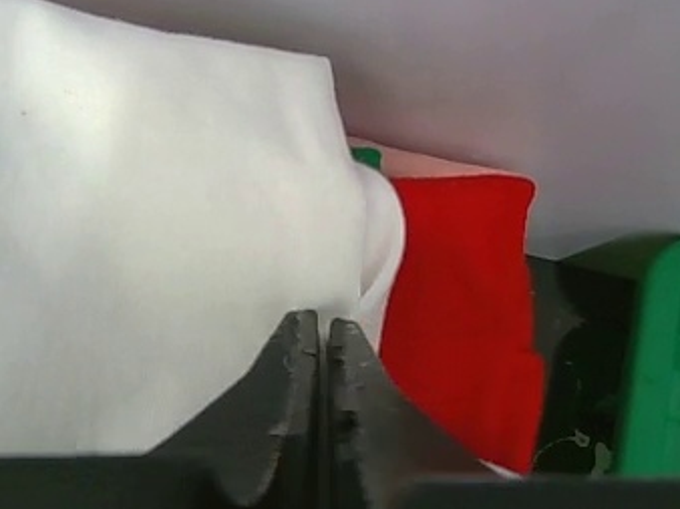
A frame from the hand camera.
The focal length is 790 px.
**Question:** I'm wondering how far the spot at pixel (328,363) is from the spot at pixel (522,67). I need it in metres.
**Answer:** Somewhere around 0.096 m.

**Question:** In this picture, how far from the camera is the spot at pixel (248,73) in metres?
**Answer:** Depth: 0.167 m.

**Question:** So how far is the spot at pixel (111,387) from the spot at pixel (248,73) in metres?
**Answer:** approx 0.071 m

